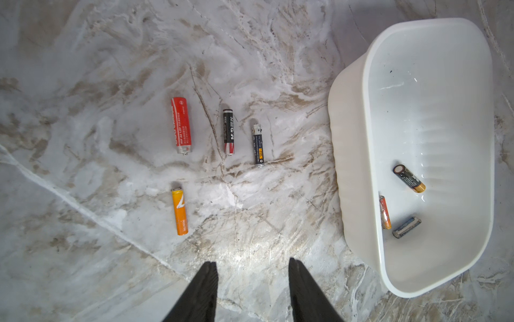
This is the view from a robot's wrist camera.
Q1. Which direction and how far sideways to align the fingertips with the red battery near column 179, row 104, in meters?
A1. left 0.068

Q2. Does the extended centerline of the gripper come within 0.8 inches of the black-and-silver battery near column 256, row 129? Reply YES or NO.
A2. NO

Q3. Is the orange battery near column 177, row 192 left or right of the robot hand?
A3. left

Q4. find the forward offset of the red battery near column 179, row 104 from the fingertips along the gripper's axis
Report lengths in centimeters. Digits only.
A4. 10.8

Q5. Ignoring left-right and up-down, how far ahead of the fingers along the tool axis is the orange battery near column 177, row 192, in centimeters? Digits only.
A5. 8.3

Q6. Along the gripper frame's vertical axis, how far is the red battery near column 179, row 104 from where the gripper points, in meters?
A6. up 0.062

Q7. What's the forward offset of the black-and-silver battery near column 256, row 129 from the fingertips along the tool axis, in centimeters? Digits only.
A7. 12.4

